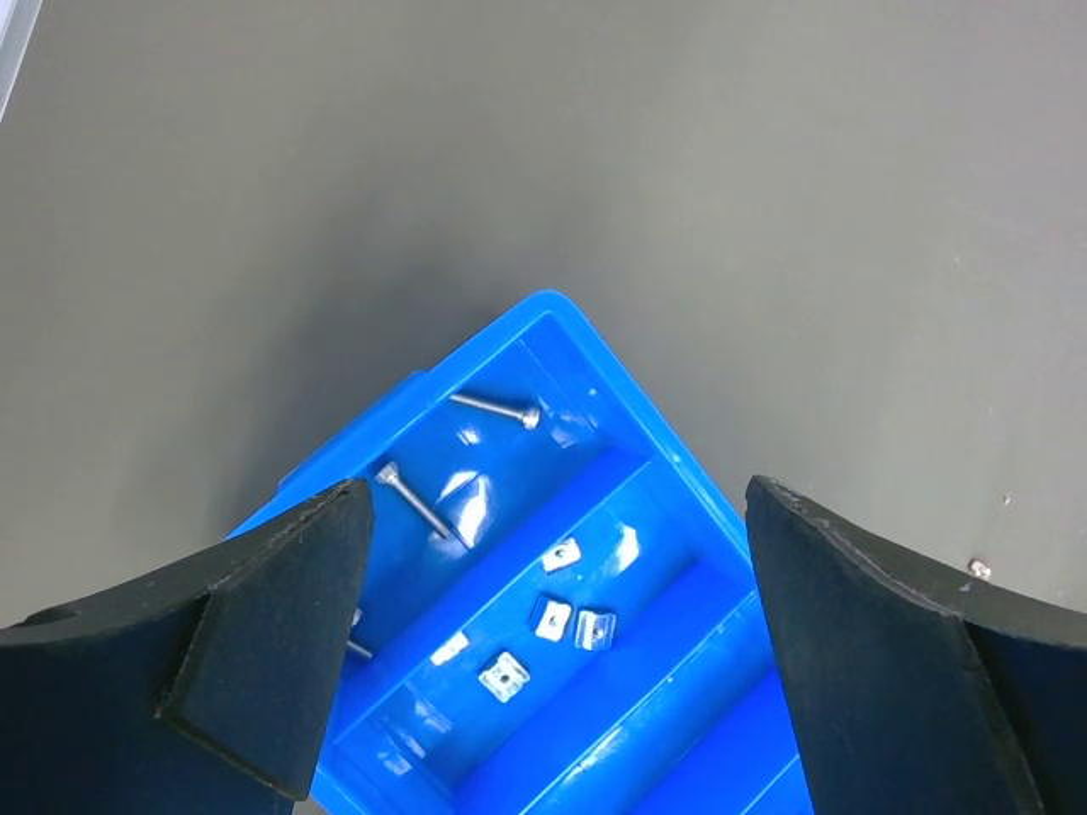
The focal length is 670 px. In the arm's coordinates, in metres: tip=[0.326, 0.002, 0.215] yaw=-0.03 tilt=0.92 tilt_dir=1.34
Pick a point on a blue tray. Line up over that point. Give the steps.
Blue tray: pixel (666, 720)
Where the gripper would land: (464, 454)
Offset right in the picture ≈ 0.113 m
Offset up in the picture ≈ -0.150 m
Picture right, in the arm's axes = (cos(yaw), sin(yaw)) = (cos(-0.03), sin(-0.03)) = (1.000, -0.030)
Picture up, in the arm's axes = (-sin(yaw), cos(yaw)) = (0.030, 1.000)
Move = offset right * picture right + offset up * picture up = 0.113 * (1.000, -0.030) + (-0.150) * (0.030, 1.000) = (0.108, -0.153) m
Target = tip + move = (0.326, 0.002) + (0.108, -0.153) = (0.434, -0.151) m
Length of the move = sqrt(0.108^2 + (-0.153)^2) = 0.187 m
Lined up before moving (within 0.02 m)? 0.187 >= 0.02, so no
